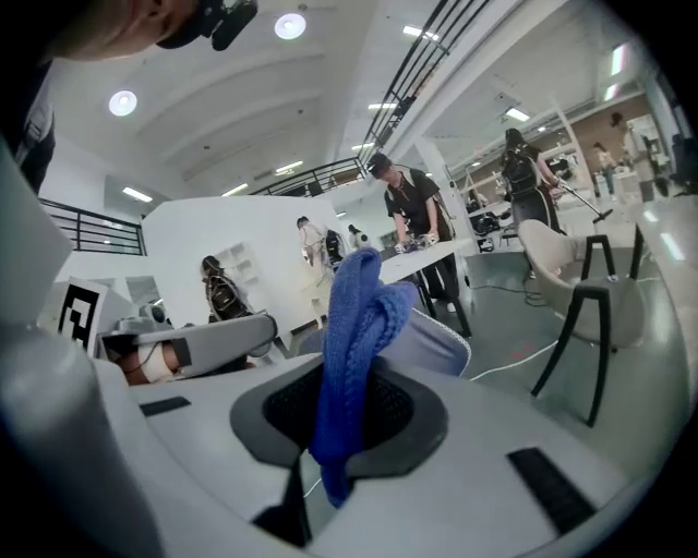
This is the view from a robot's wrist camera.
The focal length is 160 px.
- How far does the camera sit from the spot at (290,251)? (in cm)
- 287.5 centimeters
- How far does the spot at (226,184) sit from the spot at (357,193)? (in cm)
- 614.2 centimeters
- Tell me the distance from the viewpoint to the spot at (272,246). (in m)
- 2.787 meters
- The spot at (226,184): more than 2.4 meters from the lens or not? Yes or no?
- Yes
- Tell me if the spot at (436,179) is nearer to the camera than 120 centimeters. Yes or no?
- No
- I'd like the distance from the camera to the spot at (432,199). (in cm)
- 130.5 centimeters
